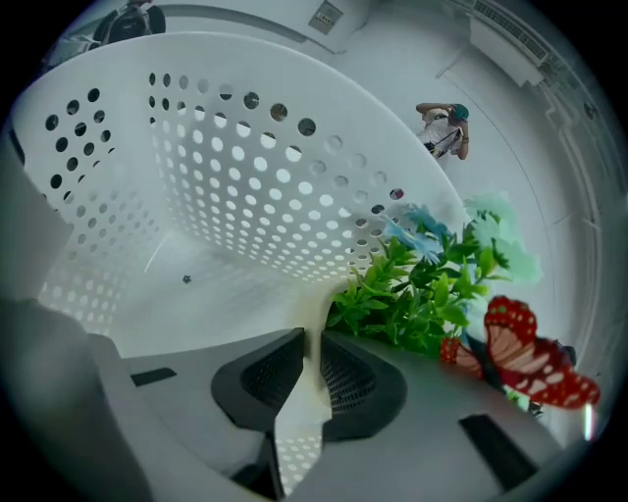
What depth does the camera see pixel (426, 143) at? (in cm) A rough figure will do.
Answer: About 119 cm
